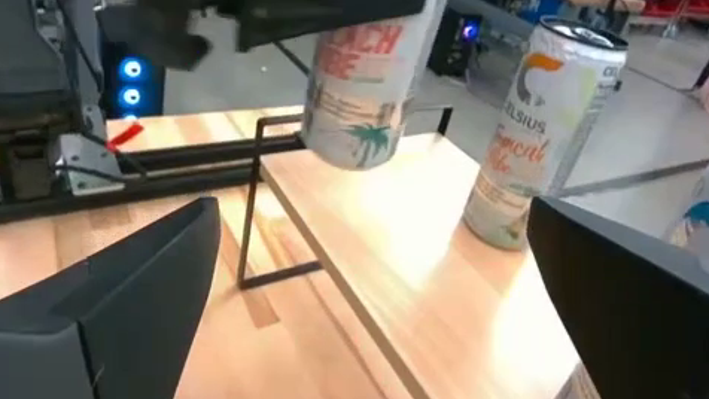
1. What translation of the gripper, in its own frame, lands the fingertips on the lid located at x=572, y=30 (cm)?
Approximately 13.0 cm to the right, 1.5 cm up and 20.2 cm forward.
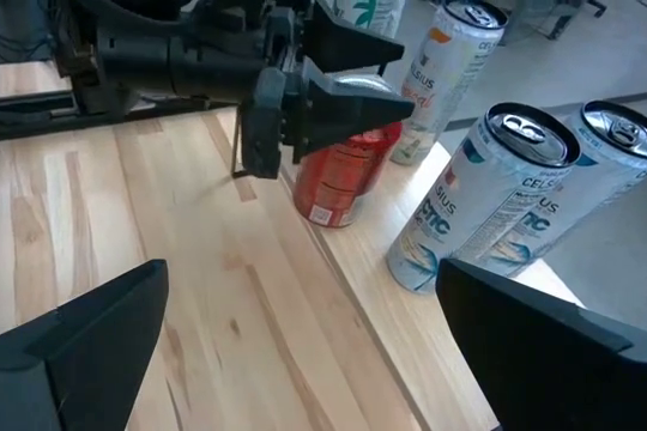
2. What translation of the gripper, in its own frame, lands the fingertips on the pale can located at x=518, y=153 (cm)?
Approximately 12.0 cm to the right, 1.3 cm up and 11.0 cm forward.
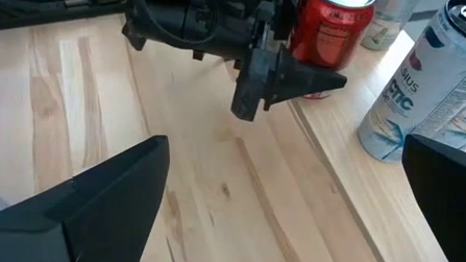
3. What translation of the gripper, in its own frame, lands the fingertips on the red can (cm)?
Approximately 4.8 cm to the right, 3.1 cm up and 17.7 cm forward.
